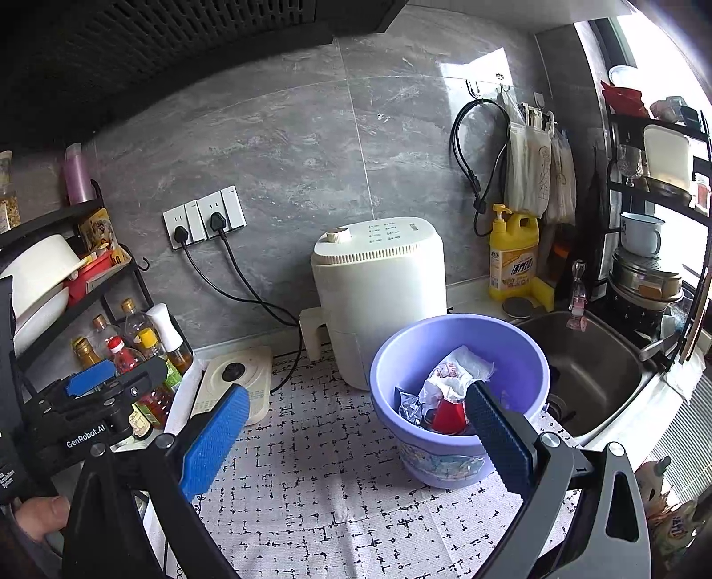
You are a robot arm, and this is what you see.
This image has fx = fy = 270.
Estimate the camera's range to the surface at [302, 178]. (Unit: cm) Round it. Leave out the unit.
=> 49
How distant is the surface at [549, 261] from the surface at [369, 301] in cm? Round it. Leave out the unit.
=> 60
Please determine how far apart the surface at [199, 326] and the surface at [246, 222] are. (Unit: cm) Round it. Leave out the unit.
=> 28
